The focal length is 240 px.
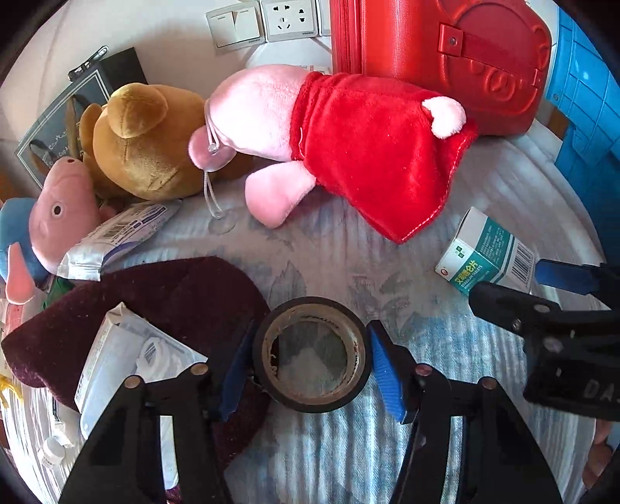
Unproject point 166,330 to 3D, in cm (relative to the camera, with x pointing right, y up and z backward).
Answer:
(-7.6, -3.6, -10.8)

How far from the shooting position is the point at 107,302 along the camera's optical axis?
97mm

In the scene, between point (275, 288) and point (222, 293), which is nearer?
point (222, 293)

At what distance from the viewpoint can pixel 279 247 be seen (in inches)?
6.25

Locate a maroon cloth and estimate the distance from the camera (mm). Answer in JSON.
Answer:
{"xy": [174, 299], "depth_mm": 117}

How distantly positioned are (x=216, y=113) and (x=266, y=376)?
6.16 inches

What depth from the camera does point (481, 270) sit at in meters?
0.107

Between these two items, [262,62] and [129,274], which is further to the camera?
[262,62]

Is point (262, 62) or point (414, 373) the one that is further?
point (262, 62)

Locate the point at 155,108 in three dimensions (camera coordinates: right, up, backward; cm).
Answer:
(-8.7, 8.8, -9.3)

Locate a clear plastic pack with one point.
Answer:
(128, 361)

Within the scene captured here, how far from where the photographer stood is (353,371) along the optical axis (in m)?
0.101

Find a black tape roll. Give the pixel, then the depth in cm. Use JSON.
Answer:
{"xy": [310, 355], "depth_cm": 12.3}

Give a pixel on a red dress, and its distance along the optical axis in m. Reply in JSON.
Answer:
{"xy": [349, 136], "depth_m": 0.110}

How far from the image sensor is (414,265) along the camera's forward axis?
0.142m

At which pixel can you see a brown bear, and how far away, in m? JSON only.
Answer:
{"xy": [143, 144], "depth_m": 0.111}

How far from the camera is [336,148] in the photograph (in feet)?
0.386

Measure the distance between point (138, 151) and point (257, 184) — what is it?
88 millimetres

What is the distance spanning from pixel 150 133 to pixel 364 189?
0.136 m

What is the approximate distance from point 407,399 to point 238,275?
0.101 m

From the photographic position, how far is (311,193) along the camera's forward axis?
18.0 centimetres

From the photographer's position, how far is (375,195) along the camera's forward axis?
0.123 m
